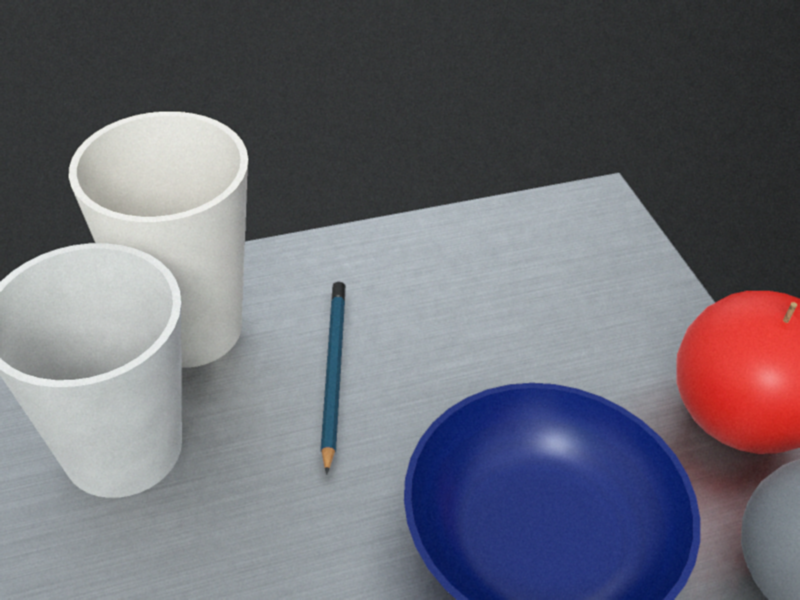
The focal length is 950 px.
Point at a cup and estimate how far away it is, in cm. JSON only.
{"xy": [171, 183], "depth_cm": 45.3}
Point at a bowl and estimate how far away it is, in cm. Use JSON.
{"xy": [550, 500], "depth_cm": 41.6}
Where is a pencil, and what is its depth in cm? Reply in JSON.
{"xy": [333, 375], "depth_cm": 45.6}
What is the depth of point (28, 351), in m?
0.392
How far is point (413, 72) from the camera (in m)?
2.305
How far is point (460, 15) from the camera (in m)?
2.496
